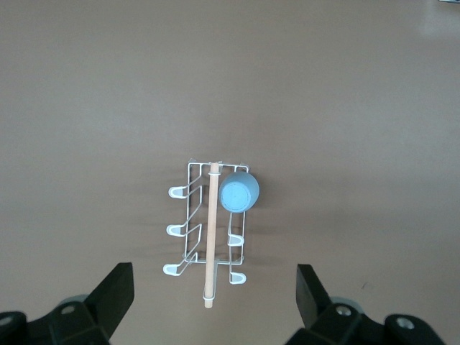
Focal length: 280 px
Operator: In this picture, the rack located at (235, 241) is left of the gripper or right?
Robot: Right.
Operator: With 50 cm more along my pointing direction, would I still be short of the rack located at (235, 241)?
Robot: Nope.
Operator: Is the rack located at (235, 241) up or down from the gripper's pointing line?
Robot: Down.
